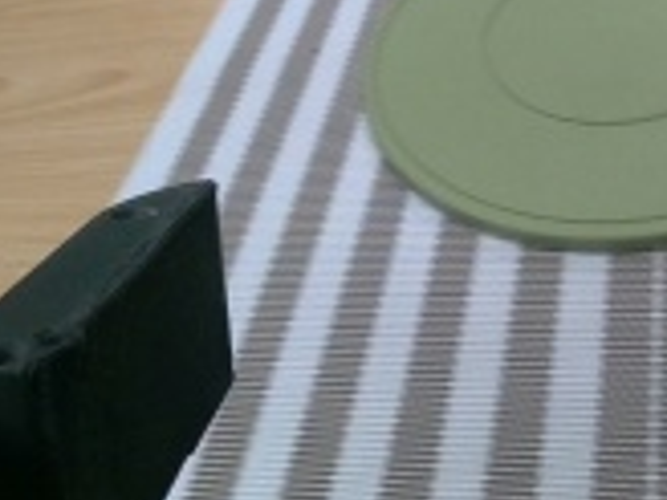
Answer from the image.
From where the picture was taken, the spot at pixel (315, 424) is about 8 inches away.
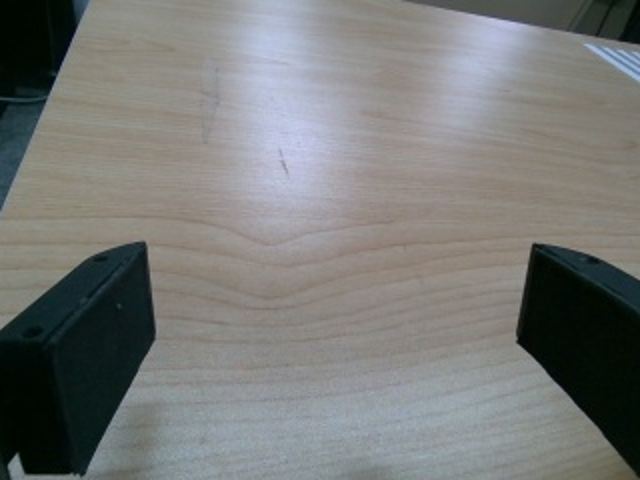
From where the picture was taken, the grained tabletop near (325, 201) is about 7 inches away.
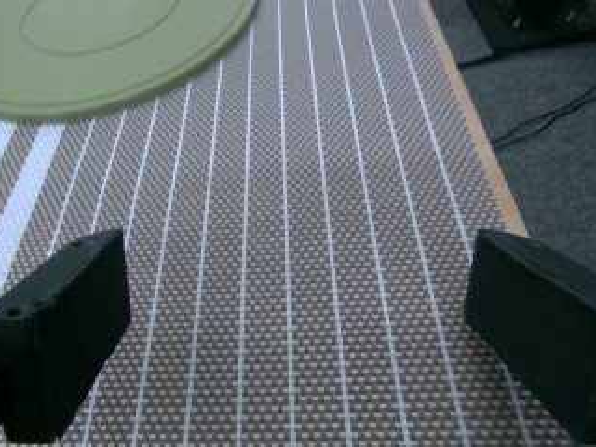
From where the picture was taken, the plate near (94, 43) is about 7 inches away.
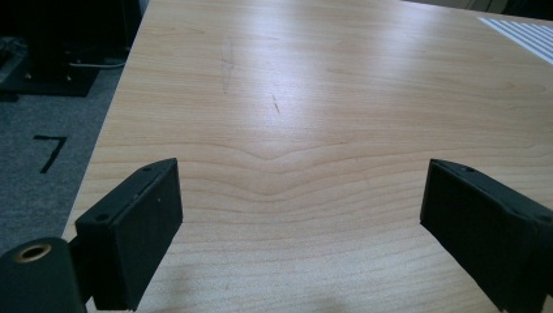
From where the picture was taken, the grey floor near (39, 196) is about 31 inches away.
